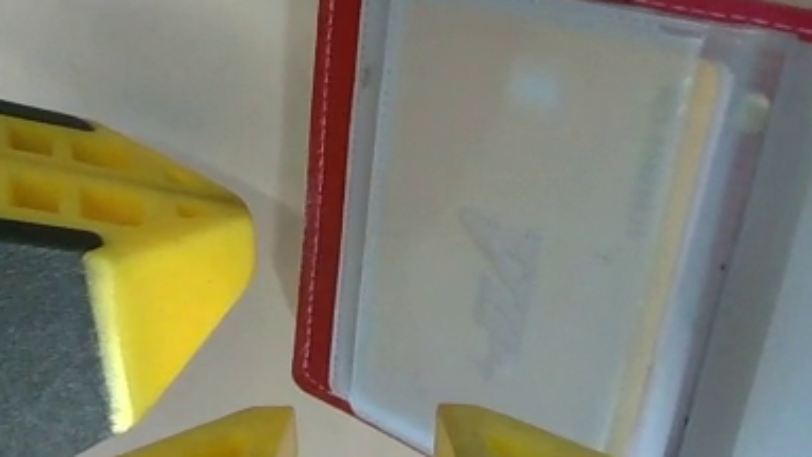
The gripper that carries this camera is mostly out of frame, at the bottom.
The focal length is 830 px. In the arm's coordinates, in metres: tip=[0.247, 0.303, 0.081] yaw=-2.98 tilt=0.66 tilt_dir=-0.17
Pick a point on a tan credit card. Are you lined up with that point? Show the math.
Tan credit card: pixel (677, 197)
Going straight down, the gripper lands at: (570, 279)
Gap right in the picture ≈ 0.016 m
Gap up in the picture ≈ 0.018 m
Picture right, in the arm's axes = (cos(yaw), sin(yaw)) = (cos(-2.98), sin(-2.98)) = (-0.987, -0.161)
Picture up, in the arm's axes = (-sin(yaw), cos(yaw)) = (0.161, -0.987)
Move = gap right × picture right + gap up × picture up = 0.016 × (-0.987, -0.161) + 0.018 × (0.161, -0.987) = (-0.013, -0.020) m
Target = tip + move = (0.247, 0.303) + (-0.013, -0.020) = (0.234, 0.283) m
Length of the move = √((-0.013)² + (-0.020)²) = 0.024 m
Lined up (within 0.02 m)? 0.024 ≥ 0.02, so no
